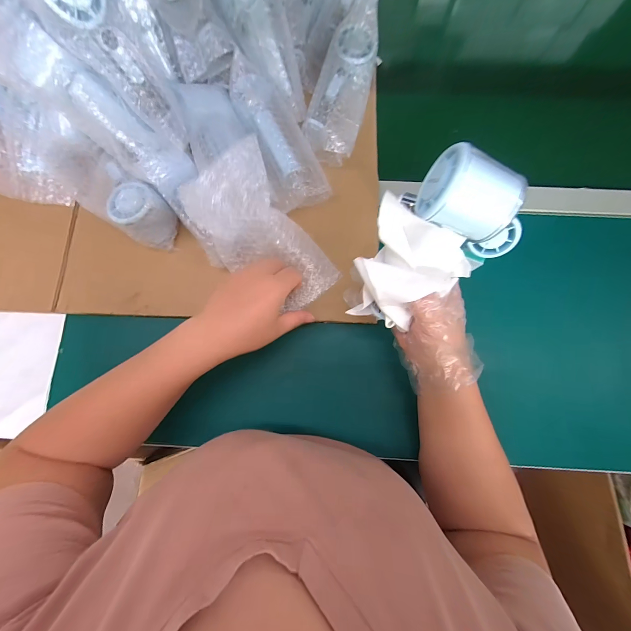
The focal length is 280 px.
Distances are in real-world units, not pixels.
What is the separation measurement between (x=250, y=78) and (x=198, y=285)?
0.919ft

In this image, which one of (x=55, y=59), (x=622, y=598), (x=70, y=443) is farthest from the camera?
(x=622, y=598)

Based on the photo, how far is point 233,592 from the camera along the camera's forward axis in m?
0.16

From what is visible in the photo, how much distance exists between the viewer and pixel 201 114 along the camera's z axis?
36.1 centimetres

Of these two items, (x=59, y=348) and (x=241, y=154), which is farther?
(x=59, y=348)

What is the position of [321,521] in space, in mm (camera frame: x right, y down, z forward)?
(5, 150, 203)

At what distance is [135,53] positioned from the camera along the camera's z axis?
310mm

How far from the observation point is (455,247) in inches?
9.22

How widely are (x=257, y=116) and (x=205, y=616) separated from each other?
18.53 inches

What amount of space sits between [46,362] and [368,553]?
453mm

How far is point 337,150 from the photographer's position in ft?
1.20

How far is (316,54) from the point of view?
0.42 metres

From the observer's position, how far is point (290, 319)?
32.3cm

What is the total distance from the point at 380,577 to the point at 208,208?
350 mm

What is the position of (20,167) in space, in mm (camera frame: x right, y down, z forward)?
(-398, -199, 375)

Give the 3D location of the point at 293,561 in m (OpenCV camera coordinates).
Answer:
(-0.015, 0.163, 0.184)

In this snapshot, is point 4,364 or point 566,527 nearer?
point 4,364

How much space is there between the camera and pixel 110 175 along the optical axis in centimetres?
35.3

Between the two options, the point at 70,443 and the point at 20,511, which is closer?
the point at 20,511

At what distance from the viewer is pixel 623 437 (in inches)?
22.68

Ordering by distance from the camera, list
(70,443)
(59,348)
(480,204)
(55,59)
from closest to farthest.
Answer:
(480,204)
(70,443)
(55,59)
(59,348)

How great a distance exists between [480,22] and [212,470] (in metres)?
1.06

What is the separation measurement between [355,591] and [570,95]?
104.5 cm
